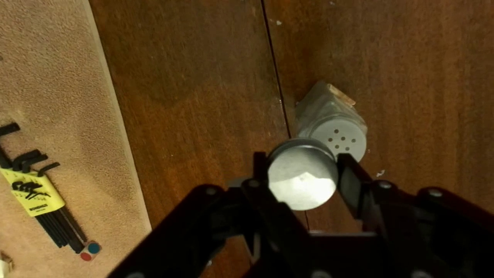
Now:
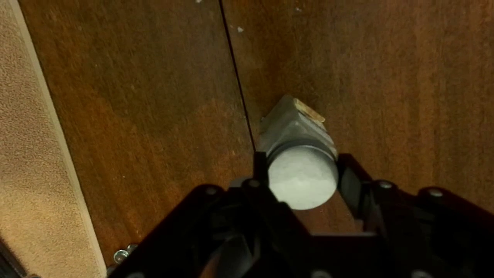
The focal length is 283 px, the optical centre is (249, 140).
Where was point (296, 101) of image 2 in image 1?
[329, 86]
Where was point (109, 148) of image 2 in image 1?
[161, 129]
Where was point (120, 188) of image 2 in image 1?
[169, 165]
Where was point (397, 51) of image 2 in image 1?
[423, 39]
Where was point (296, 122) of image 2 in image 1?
[332, 103]
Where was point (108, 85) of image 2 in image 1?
[161, 74]
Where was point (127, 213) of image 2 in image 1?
[174, 188]
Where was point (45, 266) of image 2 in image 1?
[102, 233]
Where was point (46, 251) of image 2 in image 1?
[103, 220]
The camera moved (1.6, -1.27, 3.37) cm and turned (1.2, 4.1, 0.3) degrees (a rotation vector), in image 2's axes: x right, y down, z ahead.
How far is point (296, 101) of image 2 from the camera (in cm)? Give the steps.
Match in image 1: (329, 86)
Lens distortion: small
Without the rotation = (329, 86) rotated by (-1.2, -4.1, -0.3) degrees = (307, 93)
Shift in x = 307 − 296 = 11 px
Pixels from centre = 307 − 249 = 58 px
Depth = (focal length × move right − pixels from centre × move ahead) / shift = (283 × 1.6 − 58 × 3.37) / 11 = (452.8 − 195.46) / 11 = 257.34 / 11 = 23.4 cm
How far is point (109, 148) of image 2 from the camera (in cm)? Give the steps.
Match in image 1: (161, 129)
Lens distortion: small
Without the rotation = (161, 129) rotated by (-1.2, -4.1, -0.3) degrees = (138, 135)
Shift in x = 138 − 109 = 29 px
Pixels from centre = 138 − 249 = -111 px
Depth = (focal length × move right − pixels from centre × move ahead) / shift = (283 × 1.6 − (-111) × 3.37) / 29 = (452.8 − (-374.07)) / 29 = 826.87 / 29 = 28.5 cm
